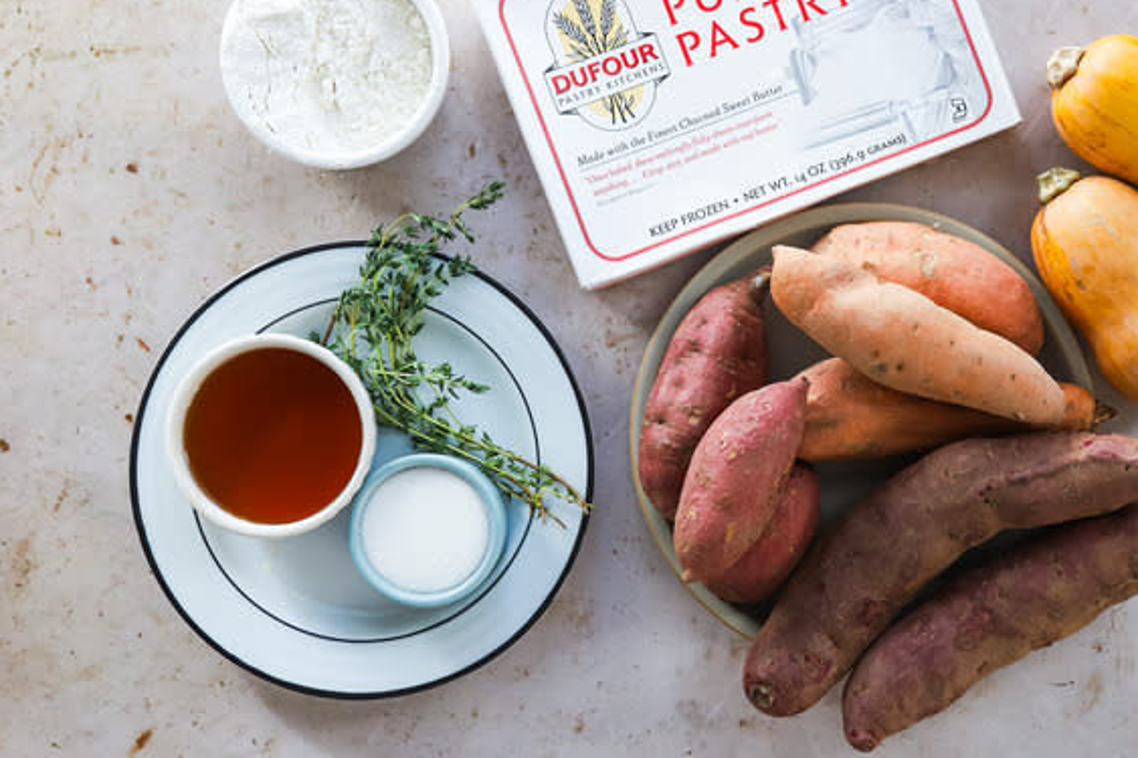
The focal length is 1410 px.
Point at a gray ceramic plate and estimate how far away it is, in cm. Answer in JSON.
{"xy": [803, 354], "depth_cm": 78.8}
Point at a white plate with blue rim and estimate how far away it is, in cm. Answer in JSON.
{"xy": [316, 571], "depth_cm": 74.9}
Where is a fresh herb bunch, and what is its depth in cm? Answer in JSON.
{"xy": [417, 381], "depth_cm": 71.5}
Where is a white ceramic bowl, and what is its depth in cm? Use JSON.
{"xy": [403, 130], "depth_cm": 73.1}
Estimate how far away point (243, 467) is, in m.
0.712
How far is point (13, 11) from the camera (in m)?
0.788
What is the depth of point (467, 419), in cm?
75.1
